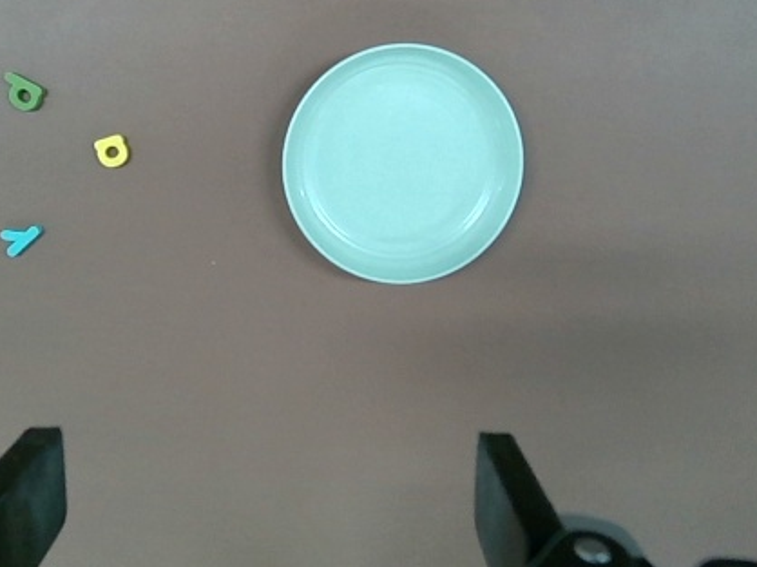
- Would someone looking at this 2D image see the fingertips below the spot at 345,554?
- No.
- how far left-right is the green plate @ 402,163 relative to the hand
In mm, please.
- Right 82 mm.
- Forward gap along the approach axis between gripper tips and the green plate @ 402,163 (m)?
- 0.436 m.
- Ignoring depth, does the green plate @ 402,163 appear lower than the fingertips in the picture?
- No.
